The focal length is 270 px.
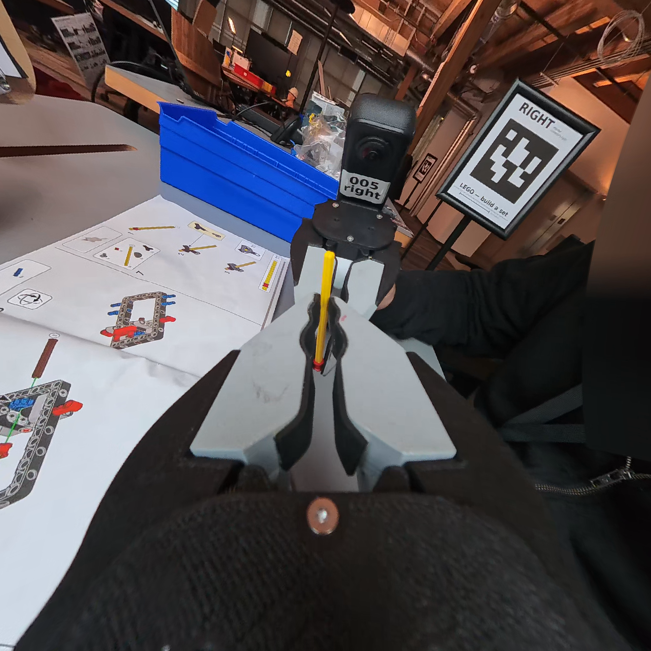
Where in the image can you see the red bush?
(318, 366)

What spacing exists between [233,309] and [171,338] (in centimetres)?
7.1

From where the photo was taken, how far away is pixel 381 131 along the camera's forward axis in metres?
0.173

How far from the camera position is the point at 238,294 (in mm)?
296

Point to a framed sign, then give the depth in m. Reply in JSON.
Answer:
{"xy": [517, 158], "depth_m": 0.735}

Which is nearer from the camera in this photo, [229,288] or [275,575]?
[275,575]

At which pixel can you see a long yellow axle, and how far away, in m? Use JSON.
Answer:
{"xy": [326, 281], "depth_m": 0.140}

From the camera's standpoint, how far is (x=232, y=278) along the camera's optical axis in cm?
31.4

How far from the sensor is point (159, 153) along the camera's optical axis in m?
0.513

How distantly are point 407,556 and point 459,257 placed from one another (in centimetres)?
142.2

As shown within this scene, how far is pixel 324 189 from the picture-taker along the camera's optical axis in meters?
0.601

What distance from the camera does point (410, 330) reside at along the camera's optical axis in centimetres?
38.4

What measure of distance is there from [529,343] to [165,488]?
40.4 centimetres

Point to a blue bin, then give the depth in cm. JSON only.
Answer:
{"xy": [239, 169], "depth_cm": 40.8}

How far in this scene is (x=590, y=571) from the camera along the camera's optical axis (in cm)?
22.1

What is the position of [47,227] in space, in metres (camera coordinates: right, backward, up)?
(-0.251, -0.247, 0.089)

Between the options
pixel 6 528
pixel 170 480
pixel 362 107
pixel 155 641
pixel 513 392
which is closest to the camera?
pixel 155 641

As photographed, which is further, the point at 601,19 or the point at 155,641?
the point at 601,19

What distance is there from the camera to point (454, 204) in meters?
0.801

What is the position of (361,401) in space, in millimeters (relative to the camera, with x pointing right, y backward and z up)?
(10, -77, -21)

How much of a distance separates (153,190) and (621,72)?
581.4 cm
